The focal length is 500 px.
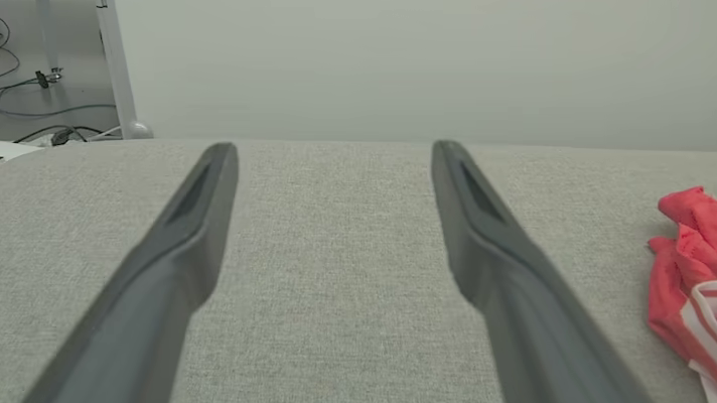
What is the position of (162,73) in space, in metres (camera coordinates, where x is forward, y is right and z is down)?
(0.668, -0.282, -0.184)

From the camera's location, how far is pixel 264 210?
36.6 cm

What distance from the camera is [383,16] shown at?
609 millimetres

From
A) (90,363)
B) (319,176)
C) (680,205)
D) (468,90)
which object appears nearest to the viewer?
(90,363)

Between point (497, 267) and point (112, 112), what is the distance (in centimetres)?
143.9

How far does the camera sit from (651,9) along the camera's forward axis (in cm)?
59.5

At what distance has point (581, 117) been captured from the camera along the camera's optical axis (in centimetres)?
68.8

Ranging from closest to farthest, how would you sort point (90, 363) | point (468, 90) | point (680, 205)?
point (90, 363) < point (680, 205) < point (468, 90)

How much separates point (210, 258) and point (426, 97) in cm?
62.4

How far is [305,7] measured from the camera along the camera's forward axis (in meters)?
0.605

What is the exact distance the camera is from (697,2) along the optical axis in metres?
0.589

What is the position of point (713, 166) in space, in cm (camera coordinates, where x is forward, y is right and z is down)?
(46.7, 32.1, -3.3)

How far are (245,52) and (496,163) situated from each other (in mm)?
382

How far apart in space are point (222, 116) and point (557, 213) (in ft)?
1.630

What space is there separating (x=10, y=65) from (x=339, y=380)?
1800 mm

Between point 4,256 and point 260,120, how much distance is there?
43.0cm

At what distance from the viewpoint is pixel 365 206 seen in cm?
37.5

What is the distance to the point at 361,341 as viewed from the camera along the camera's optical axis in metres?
0.279

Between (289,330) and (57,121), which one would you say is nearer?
(289,330)

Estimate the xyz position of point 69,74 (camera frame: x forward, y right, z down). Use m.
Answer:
(1.498, -0.953, -0.415)

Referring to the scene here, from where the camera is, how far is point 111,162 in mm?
423

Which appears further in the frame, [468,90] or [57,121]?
[57,121]

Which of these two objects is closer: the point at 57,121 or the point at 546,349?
the point at 546,349
